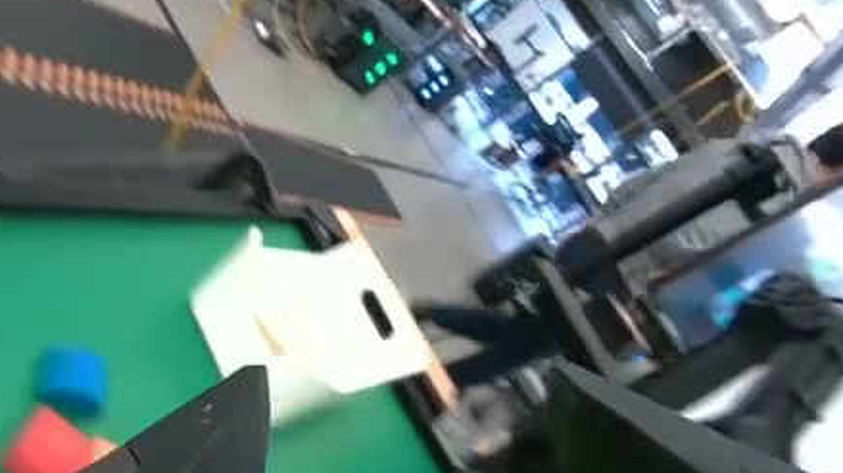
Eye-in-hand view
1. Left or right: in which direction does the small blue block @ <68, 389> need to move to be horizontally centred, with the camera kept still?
Right
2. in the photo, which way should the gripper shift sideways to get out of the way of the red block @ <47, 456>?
Right
